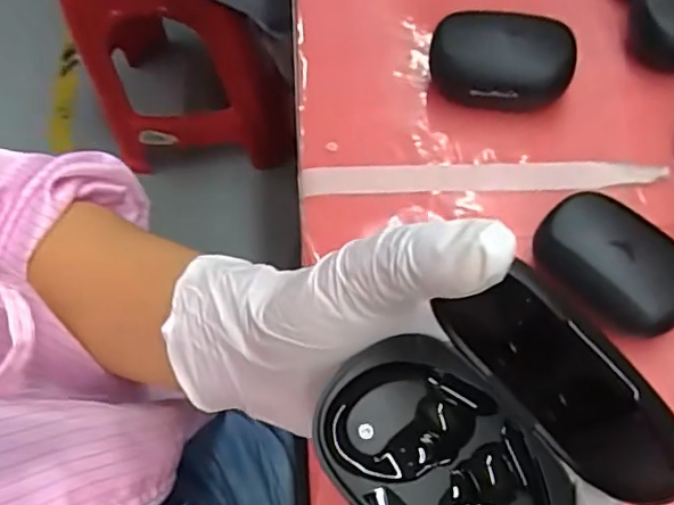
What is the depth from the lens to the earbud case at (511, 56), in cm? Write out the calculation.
Opposite edges: (429, 61), (576, 61)
Real size across the line of sight: about 8.9 cm
Apparent size = 576 - 429 = 147 px
Focal length: about 640 px
Distance = focal length * real size / apparent size = 640 * 8.9 / 147 = 38.7 cm
